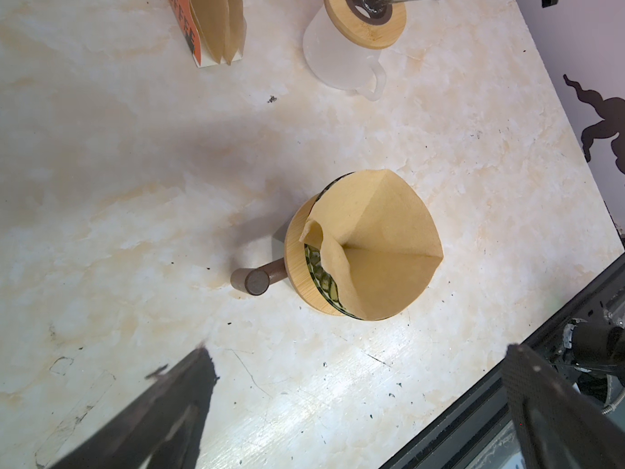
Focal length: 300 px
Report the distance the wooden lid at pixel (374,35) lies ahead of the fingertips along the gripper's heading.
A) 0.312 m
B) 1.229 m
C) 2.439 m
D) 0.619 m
A
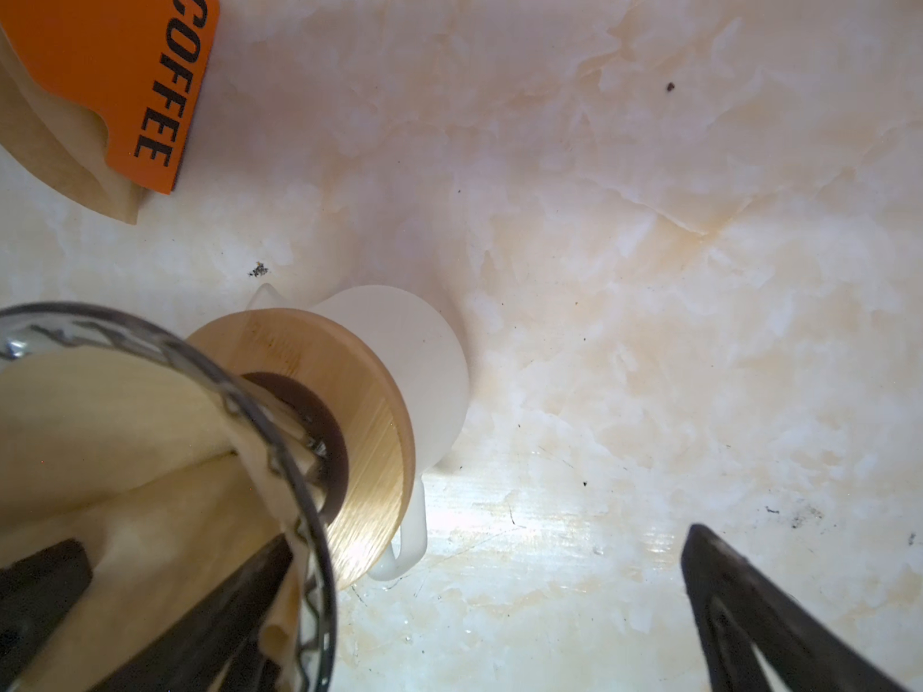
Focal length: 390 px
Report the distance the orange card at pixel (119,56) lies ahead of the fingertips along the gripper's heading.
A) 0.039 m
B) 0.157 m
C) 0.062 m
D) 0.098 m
B
